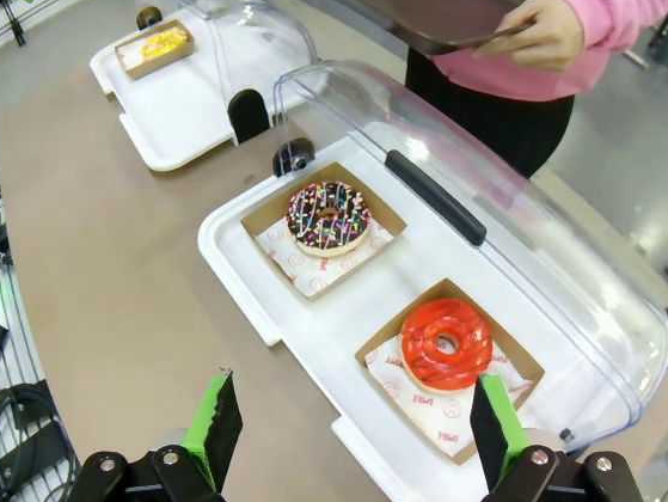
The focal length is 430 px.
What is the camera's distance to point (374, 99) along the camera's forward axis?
1.206ft

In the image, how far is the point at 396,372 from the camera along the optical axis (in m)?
0.41

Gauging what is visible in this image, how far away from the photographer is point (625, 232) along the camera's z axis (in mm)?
1561

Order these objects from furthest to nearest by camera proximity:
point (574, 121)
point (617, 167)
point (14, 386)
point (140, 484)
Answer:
point (574, 121) > point (617, 167) > point (14, 386) > point (140, 484)

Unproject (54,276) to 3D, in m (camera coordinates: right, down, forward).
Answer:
(-0.375, 0.031, 0.497)

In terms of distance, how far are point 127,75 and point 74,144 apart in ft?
0.58

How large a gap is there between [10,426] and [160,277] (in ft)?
1.32

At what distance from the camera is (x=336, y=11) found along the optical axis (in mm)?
2422

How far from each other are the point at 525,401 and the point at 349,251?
9.52 inches

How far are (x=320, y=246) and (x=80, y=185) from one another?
400 mm

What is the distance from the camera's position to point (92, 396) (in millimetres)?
414

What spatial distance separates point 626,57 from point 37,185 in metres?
3.24

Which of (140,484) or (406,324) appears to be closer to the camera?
(140,484)

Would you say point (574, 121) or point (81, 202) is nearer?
point (81, 202)

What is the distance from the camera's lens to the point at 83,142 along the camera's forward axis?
0.63 metres

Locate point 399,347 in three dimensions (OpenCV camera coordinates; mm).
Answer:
(65, 95, 418)

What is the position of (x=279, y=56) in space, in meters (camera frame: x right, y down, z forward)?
(-0.079, -0.274, 0.569)

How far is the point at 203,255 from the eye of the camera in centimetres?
47.2

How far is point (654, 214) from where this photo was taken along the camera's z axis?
160.6cm

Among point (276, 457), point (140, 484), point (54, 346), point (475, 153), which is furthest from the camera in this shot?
point (54, 346)

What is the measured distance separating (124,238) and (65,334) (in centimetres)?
14.7

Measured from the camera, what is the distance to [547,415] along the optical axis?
38.0cm

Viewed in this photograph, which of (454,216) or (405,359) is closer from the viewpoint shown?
(454,216)
